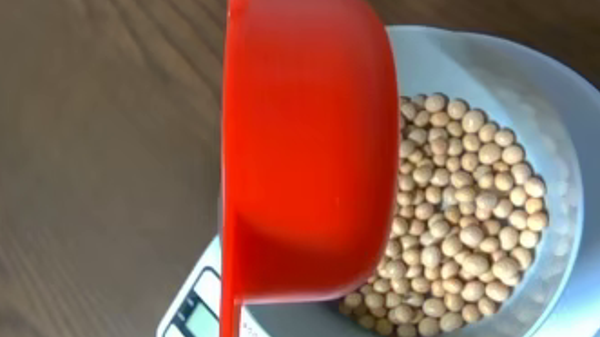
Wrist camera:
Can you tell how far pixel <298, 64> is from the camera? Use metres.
about 0.095 metres
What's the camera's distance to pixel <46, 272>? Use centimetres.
about 37.5 centimetres
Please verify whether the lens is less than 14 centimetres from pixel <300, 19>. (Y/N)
Y
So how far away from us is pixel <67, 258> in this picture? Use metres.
about 0.367 metres
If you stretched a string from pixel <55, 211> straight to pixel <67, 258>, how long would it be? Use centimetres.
about 3.5 centimetres
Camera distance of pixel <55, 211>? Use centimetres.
about 37.9 centimetres
